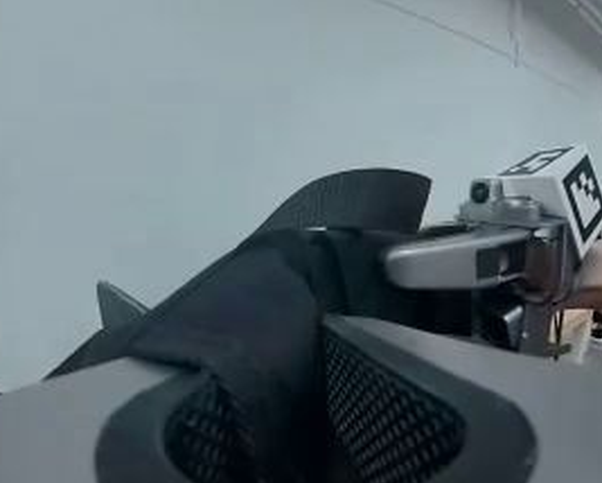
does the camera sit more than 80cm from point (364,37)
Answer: Yes.
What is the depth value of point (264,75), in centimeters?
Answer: 138.2
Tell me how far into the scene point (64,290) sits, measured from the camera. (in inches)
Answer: 49.1
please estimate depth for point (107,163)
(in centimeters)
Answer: 120.4
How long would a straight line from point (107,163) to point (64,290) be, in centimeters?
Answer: 54.5
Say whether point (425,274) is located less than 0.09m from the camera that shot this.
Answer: No.
